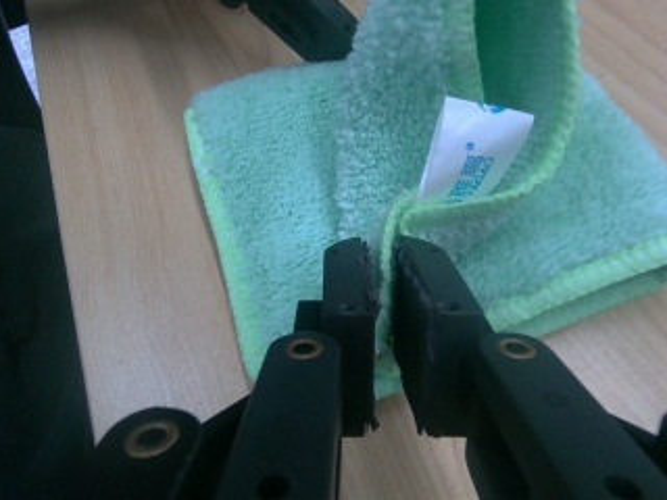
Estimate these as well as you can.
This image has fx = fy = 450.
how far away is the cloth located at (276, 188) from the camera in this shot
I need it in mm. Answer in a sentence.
The cloth located at (276, 188) lies at roughly 155 millimetres from the camera.
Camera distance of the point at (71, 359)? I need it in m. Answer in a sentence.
Seen from the camera, the point at (71, 359) lies at a depth of 0.152 metres.
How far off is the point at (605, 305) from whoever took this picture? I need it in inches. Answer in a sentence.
From where the picture was taken, the point at (605, 305) is about 4.8 inches away.
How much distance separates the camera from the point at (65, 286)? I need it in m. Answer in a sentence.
The z-distance from the camera to the point at (65, 286) is 0.167 metres.
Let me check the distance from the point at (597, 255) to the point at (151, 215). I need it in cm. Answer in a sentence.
As the crow flies, the point at (597, 255) to the point at (151, 215) is 14.4 centimetres.
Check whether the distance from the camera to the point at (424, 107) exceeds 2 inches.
yes
